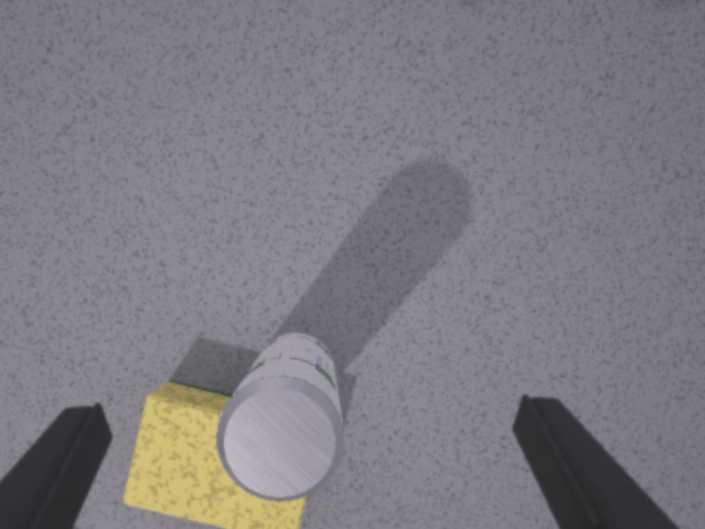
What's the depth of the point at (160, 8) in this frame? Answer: approximately 30.8 centimetres
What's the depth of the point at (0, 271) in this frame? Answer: approximately 29.7 centimetres
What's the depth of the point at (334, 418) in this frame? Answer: approximately 18.2 centimetres
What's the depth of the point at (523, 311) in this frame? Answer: approximately 32.5 centimetres
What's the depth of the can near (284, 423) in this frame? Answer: approximately 17.9 centimetres
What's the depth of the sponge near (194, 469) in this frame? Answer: approximately 26.7 centimetres
